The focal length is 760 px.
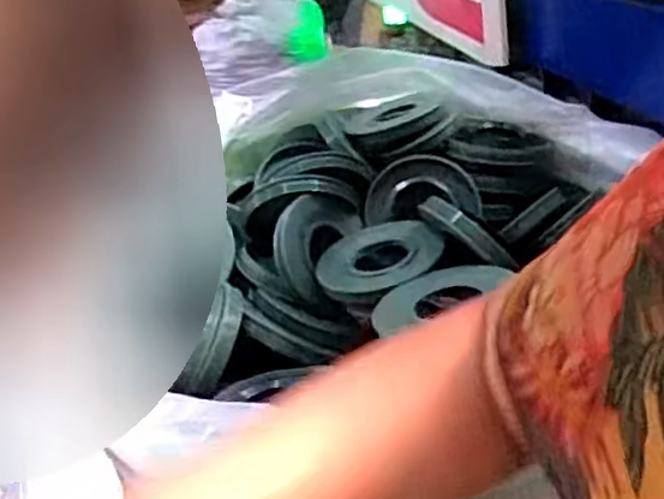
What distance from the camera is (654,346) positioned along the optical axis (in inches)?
7.83

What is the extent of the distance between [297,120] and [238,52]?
152.7cm

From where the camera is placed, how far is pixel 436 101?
938 mm

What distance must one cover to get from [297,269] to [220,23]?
5.856 feet

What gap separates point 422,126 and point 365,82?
0.151 metres

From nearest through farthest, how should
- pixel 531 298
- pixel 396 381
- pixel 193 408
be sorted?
1. pixel 531 298
2. pixel 396 381
3. pixel 193 408

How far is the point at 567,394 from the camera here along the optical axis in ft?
0.874

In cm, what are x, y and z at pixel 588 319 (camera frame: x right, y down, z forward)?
(8.4, 2.3, 24.5)

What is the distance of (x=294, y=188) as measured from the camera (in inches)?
31.88

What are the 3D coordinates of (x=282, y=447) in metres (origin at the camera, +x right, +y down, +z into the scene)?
(-0.021, 0.086, 0.333)

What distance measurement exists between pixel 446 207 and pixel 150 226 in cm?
37.8

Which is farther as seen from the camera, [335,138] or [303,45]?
[303,45]

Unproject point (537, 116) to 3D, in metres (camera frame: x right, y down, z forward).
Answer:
(0.249, -0.161, 0.909)

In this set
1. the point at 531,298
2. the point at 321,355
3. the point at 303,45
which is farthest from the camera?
the point at 303,45

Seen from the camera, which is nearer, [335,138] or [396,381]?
[396,381]

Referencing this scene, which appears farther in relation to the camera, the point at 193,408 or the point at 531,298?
the point at 193,408

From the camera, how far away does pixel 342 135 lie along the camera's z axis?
922 mm

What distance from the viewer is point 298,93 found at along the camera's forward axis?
40.17 inches

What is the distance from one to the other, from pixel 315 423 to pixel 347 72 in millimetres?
747

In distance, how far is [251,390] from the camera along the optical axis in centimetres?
65.9

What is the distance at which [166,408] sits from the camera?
0.548 m

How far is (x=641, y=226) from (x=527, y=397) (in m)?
0.105

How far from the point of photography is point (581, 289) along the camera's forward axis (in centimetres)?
25.2
